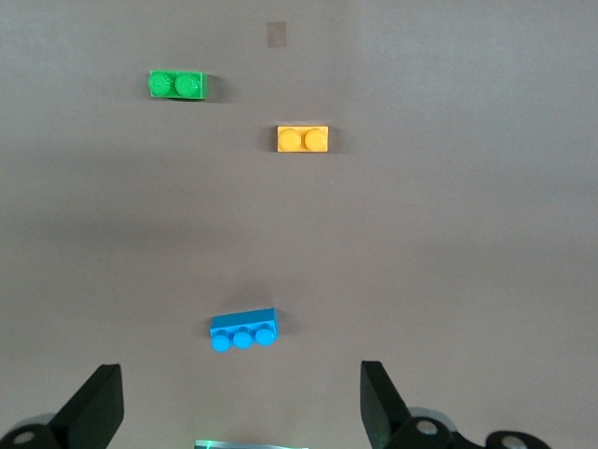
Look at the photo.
Along where the gripper points, the separation between its tips and the blue brick at [243, 327] is 41 centimeters.
With the gripper as reference, the yellow block at [294, 139] sits to the right.
Measured along the approach axis, the fingertips are short of the green two-stud brick at [165, 83] by 32 centimeters.
The approach depth from the fingertips to the yellow block at [294, 139] is about 34 centimeters.
The gripper is lined up with the green two-stud brick at [165, 83] once it moves 11 centimeters to the left and 19 centimeters up.
To bring the tool in line with the blue brick at [243, 327], nudge it left.
In the eye-in-hand camera, the up/down gap between the gripper's aim and the yellow block at [294, 139] is 13 centimeters up.
